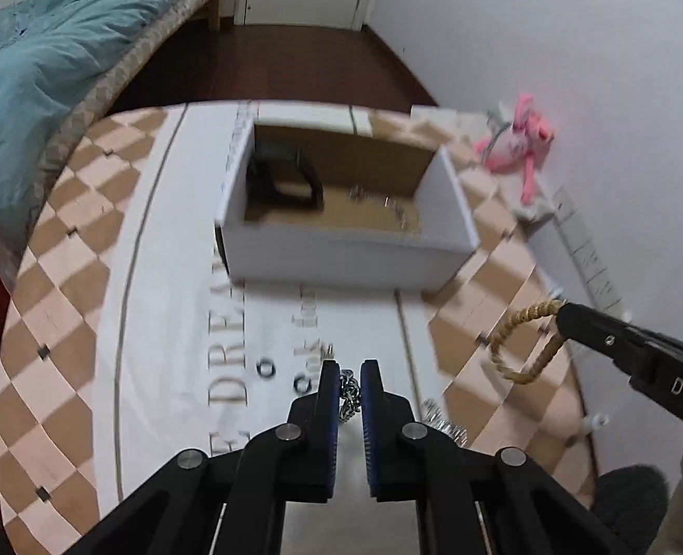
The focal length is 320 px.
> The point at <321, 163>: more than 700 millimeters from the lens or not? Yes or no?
no
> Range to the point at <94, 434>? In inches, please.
6.2 inches
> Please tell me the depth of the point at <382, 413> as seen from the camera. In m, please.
0.086 meters
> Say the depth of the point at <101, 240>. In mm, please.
233 millimeters
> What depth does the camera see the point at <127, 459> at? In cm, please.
15.7 centimeters
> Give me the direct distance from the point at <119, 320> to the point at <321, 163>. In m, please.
0.224 meters
